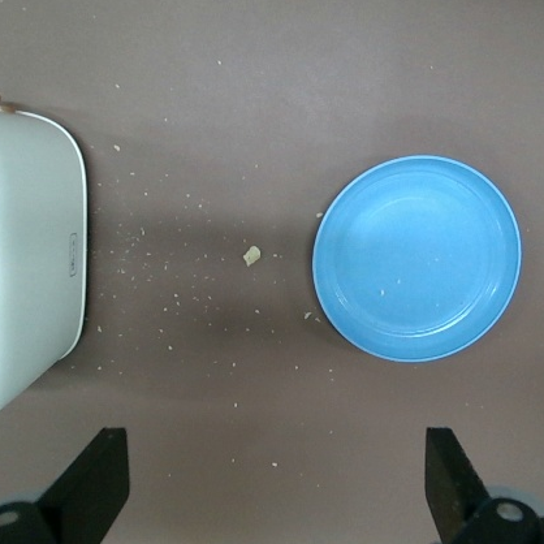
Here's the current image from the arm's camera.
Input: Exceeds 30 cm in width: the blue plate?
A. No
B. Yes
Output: A. No
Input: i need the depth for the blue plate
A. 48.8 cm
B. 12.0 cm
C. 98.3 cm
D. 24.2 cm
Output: A. 48.8 cm
